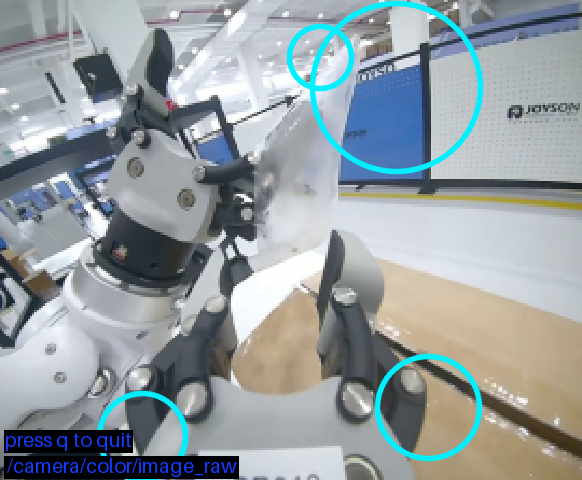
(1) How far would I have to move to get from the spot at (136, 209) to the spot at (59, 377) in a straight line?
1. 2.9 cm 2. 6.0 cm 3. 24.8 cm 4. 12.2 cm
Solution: 4
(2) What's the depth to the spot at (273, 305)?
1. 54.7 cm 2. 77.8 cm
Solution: 1
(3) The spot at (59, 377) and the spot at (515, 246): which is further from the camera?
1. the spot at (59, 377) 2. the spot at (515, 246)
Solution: 2
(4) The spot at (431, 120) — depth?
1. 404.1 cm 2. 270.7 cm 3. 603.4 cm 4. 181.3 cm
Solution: 4
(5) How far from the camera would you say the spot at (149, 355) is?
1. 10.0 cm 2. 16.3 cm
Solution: 2
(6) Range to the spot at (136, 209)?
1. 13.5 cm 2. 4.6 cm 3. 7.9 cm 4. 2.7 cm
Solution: 1
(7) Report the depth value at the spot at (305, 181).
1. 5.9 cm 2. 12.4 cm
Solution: 2
